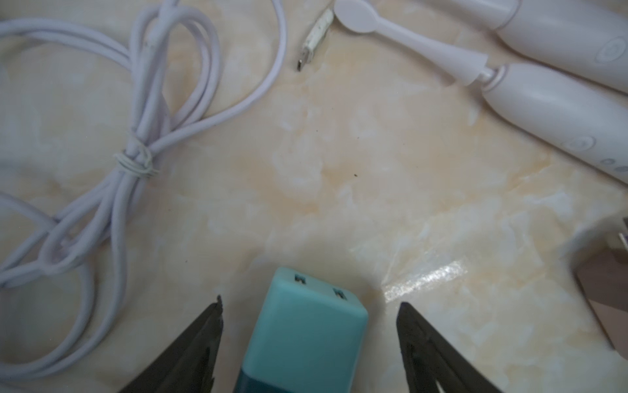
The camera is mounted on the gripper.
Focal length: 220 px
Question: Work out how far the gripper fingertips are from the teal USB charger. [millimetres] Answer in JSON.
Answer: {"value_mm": 19}

